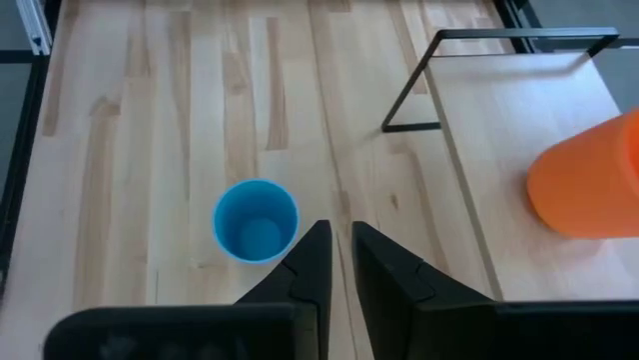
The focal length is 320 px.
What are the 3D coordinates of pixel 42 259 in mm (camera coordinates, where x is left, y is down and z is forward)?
(303, 88, 355)

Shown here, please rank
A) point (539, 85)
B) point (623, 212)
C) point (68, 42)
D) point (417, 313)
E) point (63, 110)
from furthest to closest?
1. point (68, 42)
2. point (63, 110)
3. point (539, 85)
4. point (623, 212)
5. point (417, 313)

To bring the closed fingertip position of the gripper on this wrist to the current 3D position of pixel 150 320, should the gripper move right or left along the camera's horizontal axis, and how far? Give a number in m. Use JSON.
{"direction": "left", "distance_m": 0.029}

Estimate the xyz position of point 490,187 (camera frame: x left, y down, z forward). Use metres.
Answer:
(-0.153, 0.007, 0.287)

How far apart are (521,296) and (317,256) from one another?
250 millimetres

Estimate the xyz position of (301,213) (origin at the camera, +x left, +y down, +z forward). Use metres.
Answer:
(0.021, 0.042, 0.411)

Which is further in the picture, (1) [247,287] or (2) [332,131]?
(2) [332,131]

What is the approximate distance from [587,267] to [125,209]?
47.1 cm

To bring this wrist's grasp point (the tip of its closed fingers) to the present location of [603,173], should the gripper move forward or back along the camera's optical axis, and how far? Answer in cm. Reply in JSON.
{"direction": "forward", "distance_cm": 9.8}

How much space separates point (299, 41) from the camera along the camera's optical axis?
0.511 metres

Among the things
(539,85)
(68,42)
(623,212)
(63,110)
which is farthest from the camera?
(68,42)

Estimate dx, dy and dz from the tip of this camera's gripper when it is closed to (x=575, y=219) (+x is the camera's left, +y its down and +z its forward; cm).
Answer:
(-18.3, 1.1, 13.2)

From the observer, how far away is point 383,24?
1.789 ft

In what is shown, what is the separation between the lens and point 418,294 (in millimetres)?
63

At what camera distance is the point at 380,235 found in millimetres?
93

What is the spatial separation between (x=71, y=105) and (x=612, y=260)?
618 mm

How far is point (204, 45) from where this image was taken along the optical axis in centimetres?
48.6

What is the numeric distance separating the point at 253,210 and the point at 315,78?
230mm

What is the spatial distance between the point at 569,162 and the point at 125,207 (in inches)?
17.39

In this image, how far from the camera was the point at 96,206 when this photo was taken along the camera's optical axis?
0.382 metres

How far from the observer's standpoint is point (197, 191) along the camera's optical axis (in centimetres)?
40.5

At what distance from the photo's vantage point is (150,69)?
1.508 feet

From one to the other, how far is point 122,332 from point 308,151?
0.412m

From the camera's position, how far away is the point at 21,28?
458mm

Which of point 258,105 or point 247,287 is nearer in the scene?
point 247,287

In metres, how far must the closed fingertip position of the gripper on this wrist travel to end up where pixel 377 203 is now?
0.327
